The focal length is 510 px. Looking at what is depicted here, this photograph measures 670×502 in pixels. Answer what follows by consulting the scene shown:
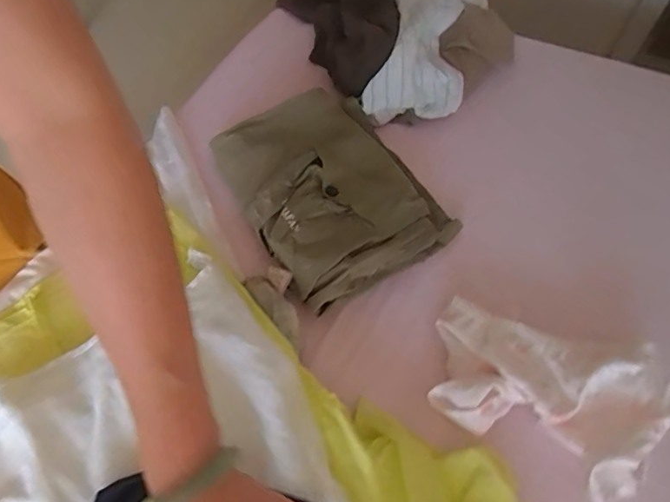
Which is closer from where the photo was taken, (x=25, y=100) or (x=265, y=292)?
(x=25, y=100)

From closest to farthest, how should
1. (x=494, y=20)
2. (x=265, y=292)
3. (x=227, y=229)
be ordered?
1. (x=265, y=292)
2. (x=227, y=229)
3. (x=494, y=20)

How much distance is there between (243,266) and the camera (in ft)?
1.934

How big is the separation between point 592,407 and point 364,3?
56.7 cm

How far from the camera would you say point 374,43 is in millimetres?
622

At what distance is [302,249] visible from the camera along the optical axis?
0.558m

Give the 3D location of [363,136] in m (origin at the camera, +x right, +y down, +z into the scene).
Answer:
(0.036, -0.148, 0.652)

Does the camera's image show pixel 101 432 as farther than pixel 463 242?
No

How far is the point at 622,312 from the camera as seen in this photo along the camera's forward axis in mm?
980

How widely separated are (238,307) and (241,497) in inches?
9.71

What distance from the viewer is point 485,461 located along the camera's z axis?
479 millimetres

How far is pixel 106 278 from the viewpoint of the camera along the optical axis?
11.05 inches

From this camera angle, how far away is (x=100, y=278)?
0.924 feet

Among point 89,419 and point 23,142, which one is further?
point 89,419

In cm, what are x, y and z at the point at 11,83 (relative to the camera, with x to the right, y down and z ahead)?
(-16.7, -8.6, 25.2)

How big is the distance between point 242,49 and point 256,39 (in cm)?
3.4

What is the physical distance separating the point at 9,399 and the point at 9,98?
0.329 meters

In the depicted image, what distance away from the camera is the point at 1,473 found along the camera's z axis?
45.8 centimetres

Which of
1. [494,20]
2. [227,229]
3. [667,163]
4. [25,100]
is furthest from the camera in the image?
[667,163]

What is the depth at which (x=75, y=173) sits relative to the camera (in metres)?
0.271

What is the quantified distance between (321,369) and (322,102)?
0.353 metres

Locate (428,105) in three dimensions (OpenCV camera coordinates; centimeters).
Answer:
(12.5, -19.6, 68.3)

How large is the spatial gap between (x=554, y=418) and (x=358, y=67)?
1.499 ft
